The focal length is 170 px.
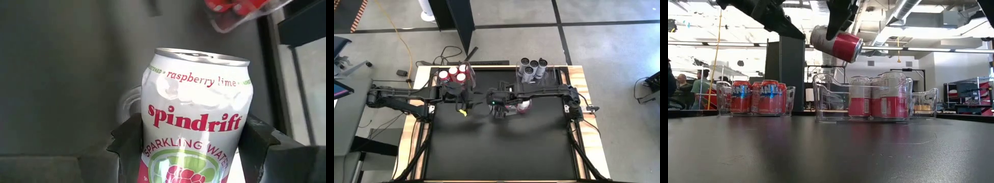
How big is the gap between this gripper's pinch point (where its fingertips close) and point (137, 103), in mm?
206

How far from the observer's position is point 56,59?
0.275 m

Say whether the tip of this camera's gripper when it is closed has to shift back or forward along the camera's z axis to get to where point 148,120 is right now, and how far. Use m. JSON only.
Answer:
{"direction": "back", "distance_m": 0.021}

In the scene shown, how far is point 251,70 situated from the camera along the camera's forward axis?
1.280 feet

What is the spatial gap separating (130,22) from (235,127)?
302 millimetres

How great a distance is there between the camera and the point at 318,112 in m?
1.552

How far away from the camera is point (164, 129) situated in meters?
0.082

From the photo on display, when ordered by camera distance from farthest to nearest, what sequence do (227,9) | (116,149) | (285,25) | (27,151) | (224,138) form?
1. (285,25)
2. (227,9)
3. (27,151)
4. (224,138)
5. (116,149)

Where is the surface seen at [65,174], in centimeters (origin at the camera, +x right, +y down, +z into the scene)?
(-2.1, 1.8, 3.5)

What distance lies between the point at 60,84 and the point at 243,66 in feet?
0.938

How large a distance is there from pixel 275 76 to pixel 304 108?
1.522 meters

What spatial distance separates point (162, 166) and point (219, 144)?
0.032 metres

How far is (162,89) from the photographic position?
8.0cm

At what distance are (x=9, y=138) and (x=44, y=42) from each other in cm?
16.0

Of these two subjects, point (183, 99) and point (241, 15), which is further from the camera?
point (241, 15)

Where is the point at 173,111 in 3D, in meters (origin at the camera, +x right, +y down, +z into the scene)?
(0.004, 0.009, 0.078)

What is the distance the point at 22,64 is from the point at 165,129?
296 mm

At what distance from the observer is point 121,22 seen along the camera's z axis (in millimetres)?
315

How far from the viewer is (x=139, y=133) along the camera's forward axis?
86 millimetres

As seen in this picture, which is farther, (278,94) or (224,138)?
(278,94)

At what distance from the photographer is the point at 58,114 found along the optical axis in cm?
26.7

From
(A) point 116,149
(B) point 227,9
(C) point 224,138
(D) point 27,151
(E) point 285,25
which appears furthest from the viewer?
(E) point 285,25

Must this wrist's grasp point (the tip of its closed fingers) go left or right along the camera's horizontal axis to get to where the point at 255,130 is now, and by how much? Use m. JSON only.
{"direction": "right", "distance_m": 0.032}

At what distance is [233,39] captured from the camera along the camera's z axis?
0.387 metres

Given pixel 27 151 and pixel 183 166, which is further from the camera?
pixel 27 151

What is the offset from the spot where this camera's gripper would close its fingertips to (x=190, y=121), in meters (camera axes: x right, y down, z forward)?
(0.002, -0.005, -0.032)

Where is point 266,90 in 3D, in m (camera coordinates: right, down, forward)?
(0.246, -0.003, 0.397)
